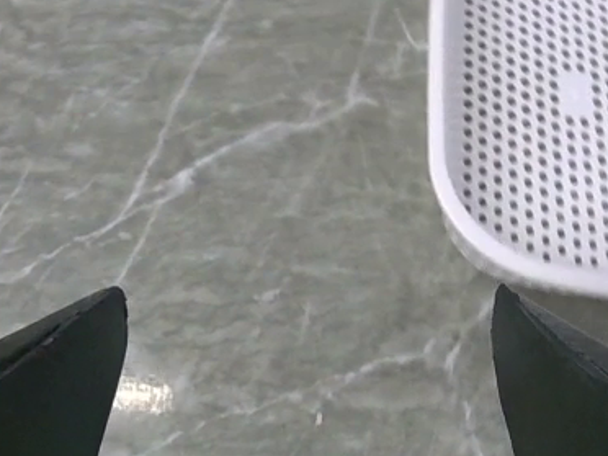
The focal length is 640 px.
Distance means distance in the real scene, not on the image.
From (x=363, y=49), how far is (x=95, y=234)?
0.238 m

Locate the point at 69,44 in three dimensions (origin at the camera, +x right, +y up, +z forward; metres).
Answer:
(-0.178, 0.139, 0.492)

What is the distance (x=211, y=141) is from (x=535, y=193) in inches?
8.99

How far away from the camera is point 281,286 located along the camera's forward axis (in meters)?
0.419

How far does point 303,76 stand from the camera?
480mm

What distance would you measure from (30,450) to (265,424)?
0.966ft

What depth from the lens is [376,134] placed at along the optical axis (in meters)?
0.461

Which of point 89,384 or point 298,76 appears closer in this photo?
point 89,384

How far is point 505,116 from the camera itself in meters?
0.458

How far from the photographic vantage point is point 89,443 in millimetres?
129

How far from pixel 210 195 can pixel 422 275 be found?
0.154m

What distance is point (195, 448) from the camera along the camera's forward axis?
15.05 inches

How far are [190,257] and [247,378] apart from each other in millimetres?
89

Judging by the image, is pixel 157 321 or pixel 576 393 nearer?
pixel 576 393

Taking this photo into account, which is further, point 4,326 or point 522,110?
point 522,110

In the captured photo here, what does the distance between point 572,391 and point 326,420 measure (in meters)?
0.304

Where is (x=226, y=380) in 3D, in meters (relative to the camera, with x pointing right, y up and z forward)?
(-0.047, -0.093, 0.397)

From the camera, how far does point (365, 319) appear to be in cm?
41.0

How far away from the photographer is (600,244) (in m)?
0.422

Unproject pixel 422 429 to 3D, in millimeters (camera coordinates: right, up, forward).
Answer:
(72, -121, 385)

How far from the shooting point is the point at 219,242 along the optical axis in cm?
43.1

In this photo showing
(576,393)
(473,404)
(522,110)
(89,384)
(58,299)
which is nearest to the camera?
(576,393)

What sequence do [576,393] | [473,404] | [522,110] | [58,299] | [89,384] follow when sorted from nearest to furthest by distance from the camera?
1. [576,393]
2. [89,384]
3. [473,404]
4. [58,299]
5. [522,110]
